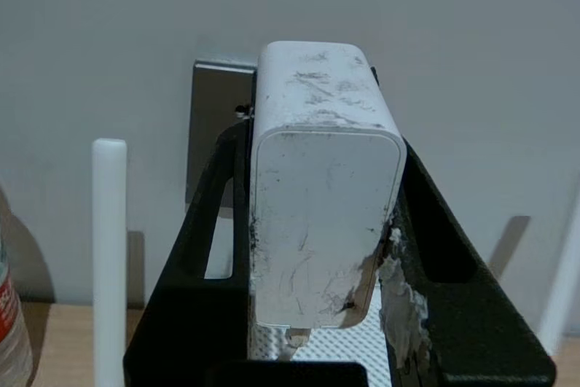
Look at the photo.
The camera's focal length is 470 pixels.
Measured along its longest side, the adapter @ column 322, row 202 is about 70 mm.
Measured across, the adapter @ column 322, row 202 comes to 29 mm.
